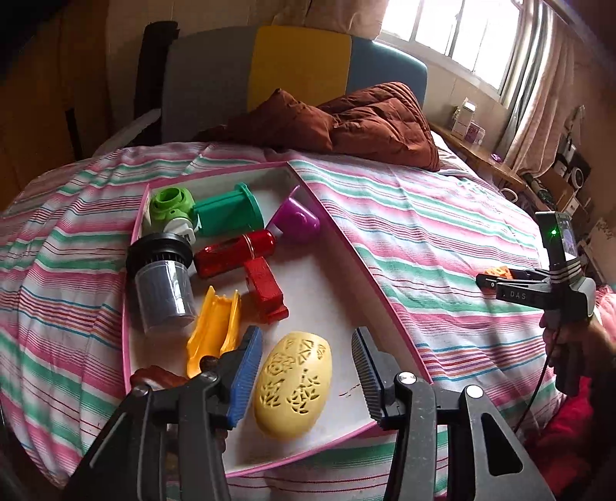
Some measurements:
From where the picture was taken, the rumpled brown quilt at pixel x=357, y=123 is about 39.9 cm away.
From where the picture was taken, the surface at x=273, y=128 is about 35.7 cm away.
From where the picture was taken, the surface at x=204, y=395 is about 6.6 cm away.
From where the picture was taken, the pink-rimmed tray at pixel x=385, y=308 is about 17.1 cm away.
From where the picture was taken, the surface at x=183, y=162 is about 32.4 cm away.
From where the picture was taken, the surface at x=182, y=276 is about 15.0 cm away.
